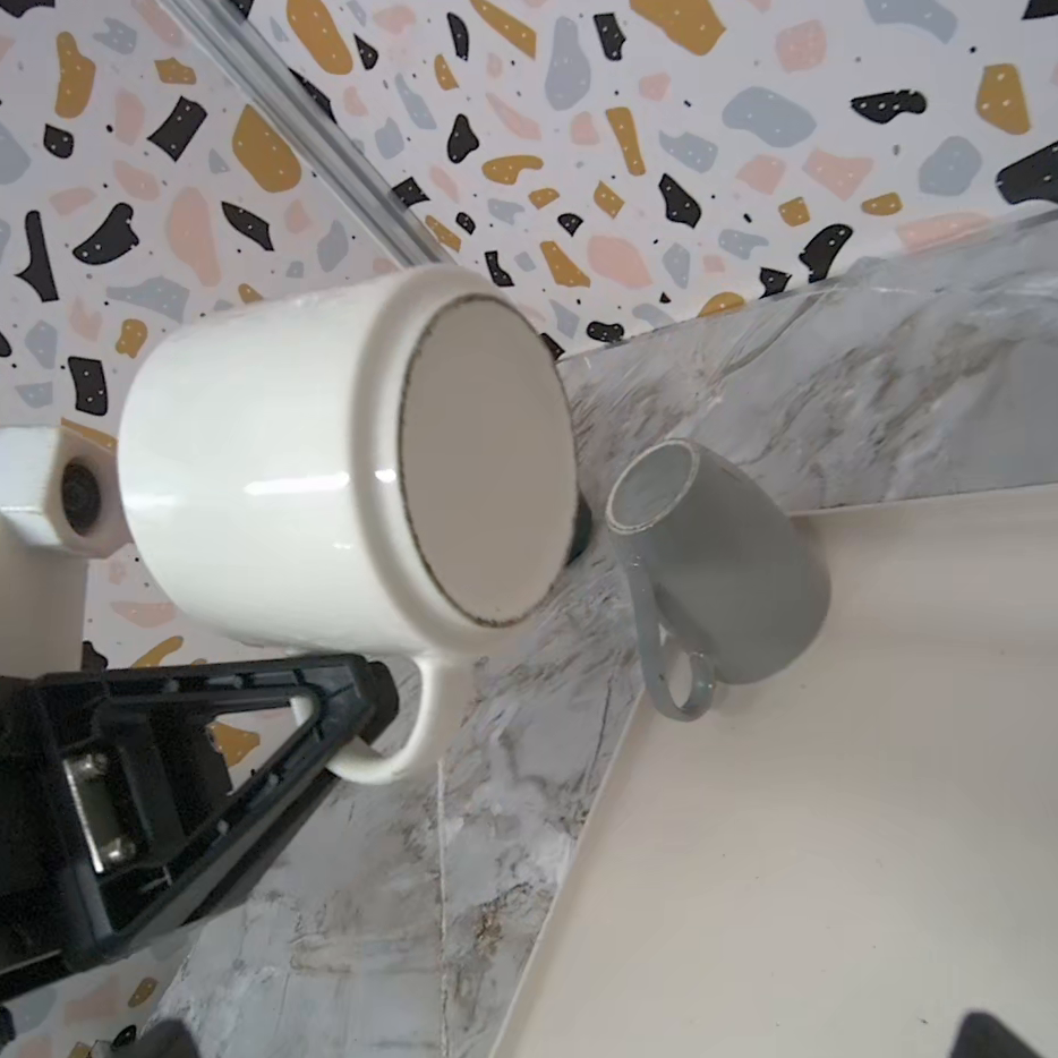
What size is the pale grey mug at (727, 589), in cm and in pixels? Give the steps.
Actual span ≈ 11.6 cm
Endpoints: (690, 441), (750, 682)
Span in the image = √((750 - 690)² + (682 - 441)²) = 248 px
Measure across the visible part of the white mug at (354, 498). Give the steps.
Actual span ≈ 10.0 cm
Endpoints: (217, 628), (533, 331)
Span in the image = √((533 - 217)² + (628 - 331)²) = 434 px
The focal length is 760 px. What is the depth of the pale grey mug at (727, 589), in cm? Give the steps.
Distance from the camera = focal length × actual span / span in the image = 760 × 11.6 / 248 = 35.5 cm
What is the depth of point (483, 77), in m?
0.583
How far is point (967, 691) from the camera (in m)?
0.309
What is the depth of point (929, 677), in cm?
32.4
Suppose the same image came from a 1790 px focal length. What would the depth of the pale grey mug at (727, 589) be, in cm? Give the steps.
Distance from the camera = focal length × actual span / span in the image = 1790 × 11.6 / 248 = 83.7 cm
